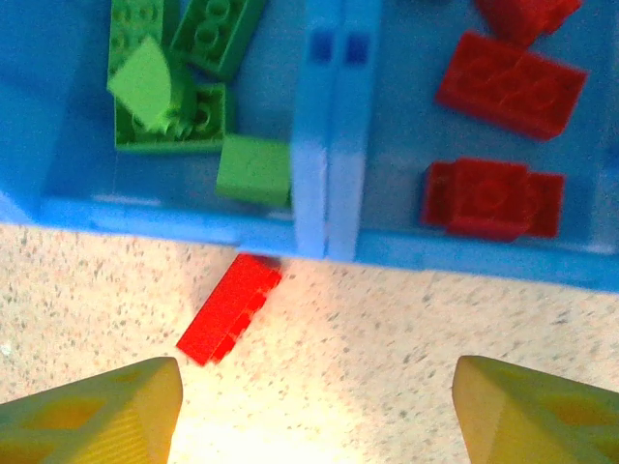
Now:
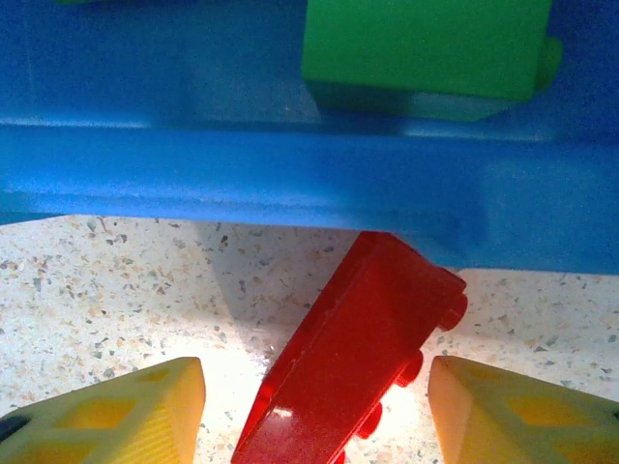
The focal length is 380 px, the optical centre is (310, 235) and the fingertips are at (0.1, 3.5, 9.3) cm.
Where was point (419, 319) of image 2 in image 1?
[254, 283]
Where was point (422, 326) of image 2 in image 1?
[255, 286]
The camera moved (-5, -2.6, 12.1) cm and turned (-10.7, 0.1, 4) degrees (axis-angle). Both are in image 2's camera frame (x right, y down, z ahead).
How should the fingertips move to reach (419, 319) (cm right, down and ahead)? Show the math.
Match in image 1: (254, 283)
Lens distortion: small
Without the rotation = (254, 283) rotated by (10.7, -0.1, -4) degrees = (255, 216)
Disparity in x = 255 - 419 = -164 px
Pixels from centre = 255 - 310 = -55 px
Depth = (focal length * move right - pixels from centre * move ahead) / disparity = (380 * (-5) - (-55) * 12.1) / (-164) = (-1900 - (-665.5)) / (-164) = -1234.5 / (-164) = 7.5 cm
Right of the camera = (x - centre x) * depth / focal length = (419 - 310) * 7.5 / 380 = 2.2 cm
Down from the camera = (y - centre y) * depth / focal length = (319 - 235) * 7.5 / 380 = 1.7 cm
Offset = (right, down, depth) - fingertips = (2.2, 1.7, 7.5) - (0.1, 3.5, 9.3) = (2.1, -1.8, -1.8) cm
Between the fingers? no
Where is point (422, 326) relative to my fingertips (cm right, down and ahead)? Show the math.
Match in image 1: (255, 286)
Lens distortion: small
Without the rotation = (255, 286) rotated by (10.7, -0.1, -4) degrees = (256, 218)
Disparity in x = 256 - 422 = -166 px
Pixels from centre = 256 - 310 = -54 px
Depth = (focal length * move right - pixels from centre * move ahead) / disparity = (380 * (-5) - (-54) * 12.1) / (-166) = (-1900 - (-653.4)) / (-166) = -1246.6 / (-166) = 7.5 cm
Right of the camera = (x - centre x) * depth / focal length = (422 - 310) * 7.5 / 380 = 2.2 cm
Down from the camera = (y - centre y) * depth / focal length = (326 - 235) * 7.5 / 380 = 1.8 cm
Offset = (right, down, depth) - fingertips = (2.2, 1.8, 7.5) - (0.1, 3.5, 9.3) = (2.1, -1.7, -1.8) cm
Between the fingers? no
